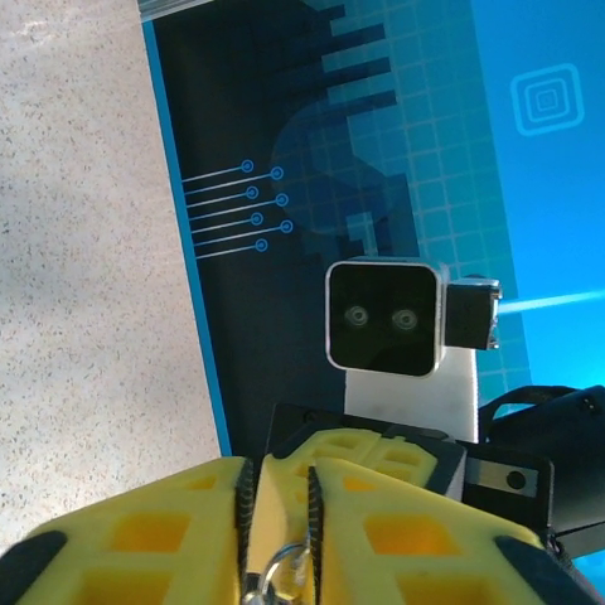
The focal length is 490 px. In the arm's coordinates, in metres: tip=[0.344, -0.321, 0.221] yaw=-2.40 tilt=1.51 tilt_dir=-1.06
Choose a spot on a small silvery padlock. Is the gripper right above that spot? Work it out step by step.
Small silvery padlock: at (291, 570)
Going straight down, the gripper lands: left of the picture
Gap right in the picture ≈ 0.026 m
Gap up in the picture ≈ -0.006 m
Picture right, in the arm's axes = (cos(yaw), sin(yaw)) = (cos(-2.40), sin(-2.40)) = (-0.737, -0.675)
Picture up, in the arm's axes = (-sin(yaw), cos(yaw)) = (0.675, -0.737)
Move = gap right * picture right + gap up * picture up = 0.026 * (-0.737, -0.675) + (-0.006) * (0.675, -0.737) = (-0.023, -0.013) m
Target = tip + move = (0.344, -0.321) + (-0.023, -0.013) = (0.321, -0.334) m
Length of the move = sqrt((-0.023)^2 + (-0.013)^2) = 0.026 m
Lined up (within 0.02 m)? 0.026 >= 0.02, so no
